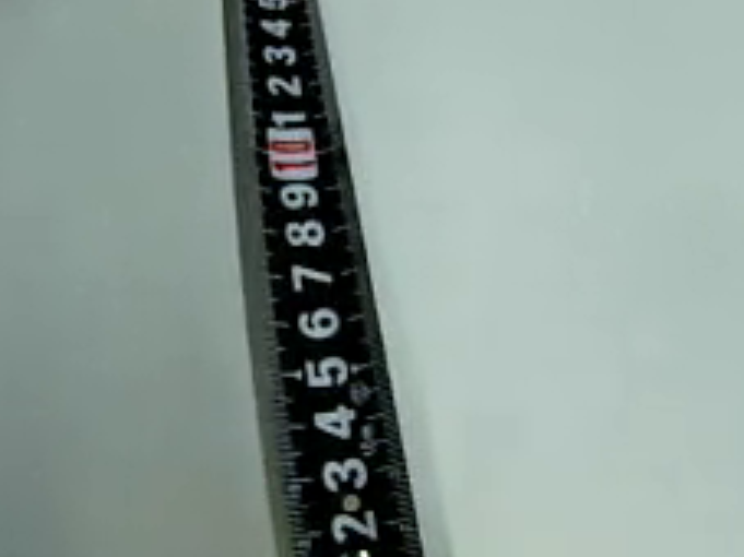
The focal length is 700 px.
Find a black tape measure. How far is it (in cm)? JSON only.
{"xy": [326, 394], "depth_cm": 12.4}
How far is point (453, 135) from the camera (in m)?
0.160
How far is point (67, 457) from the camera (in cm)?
13.2
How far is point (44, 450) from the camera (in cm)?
13.2
